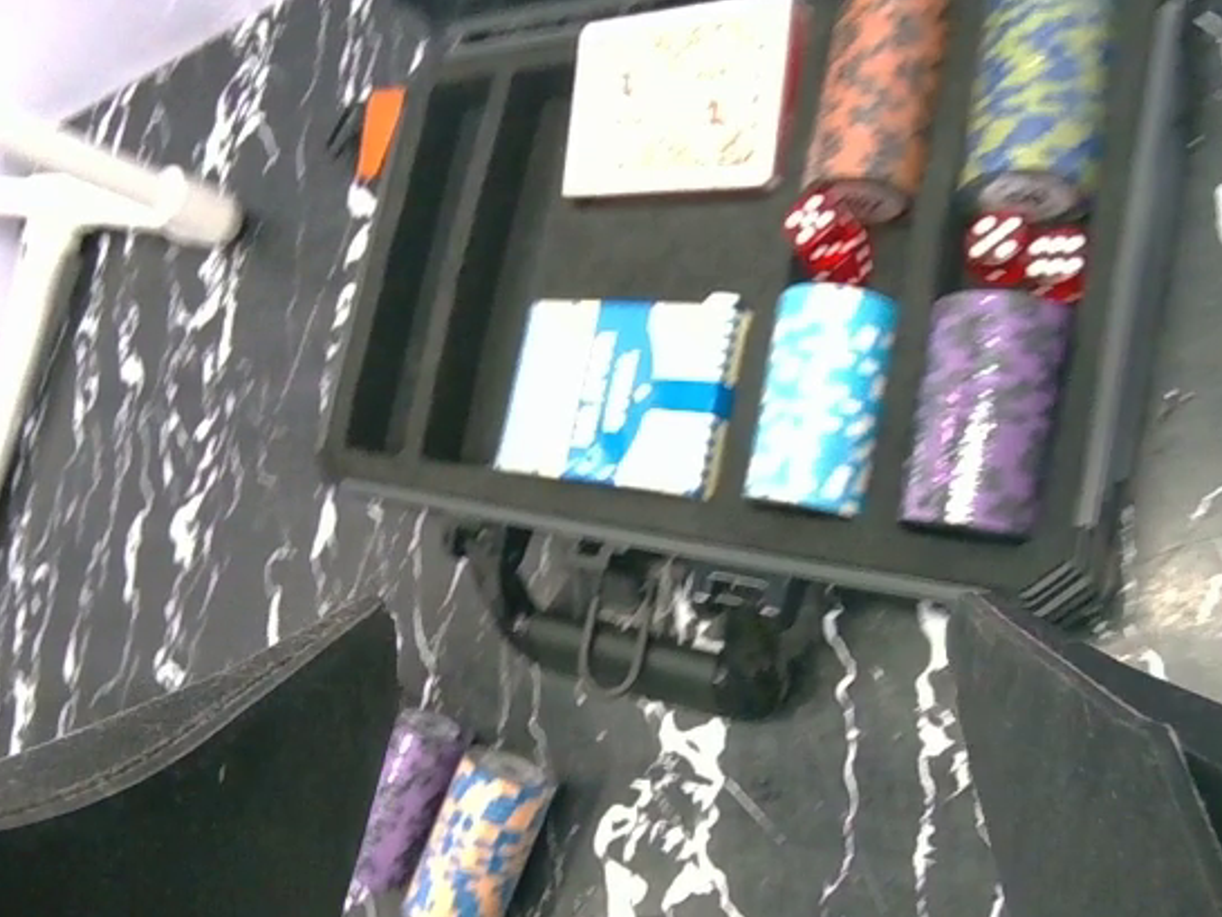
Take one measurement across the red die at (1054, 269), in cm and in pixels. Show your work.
Physical span ≈ 2.3 cm
Opposite edges: (1054, 227), (1054, 301)
Span in pixels = 301 - 227 = 74 px
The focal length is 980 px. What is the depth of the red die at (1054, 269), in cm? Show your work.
Distance = focal length × physical span / span in pixels = 980 × 2.3 / 74 = 30.5 cm
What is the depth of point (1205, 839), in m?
0.078
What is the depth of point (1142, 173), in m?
0.274
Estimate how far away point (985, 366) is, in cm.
27.1
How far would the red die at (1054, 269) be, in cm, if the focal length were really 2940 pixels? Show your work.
Distance = focal length × physical span / span in pixels = 2940 × 2.3 / 74 = 91.4 cm
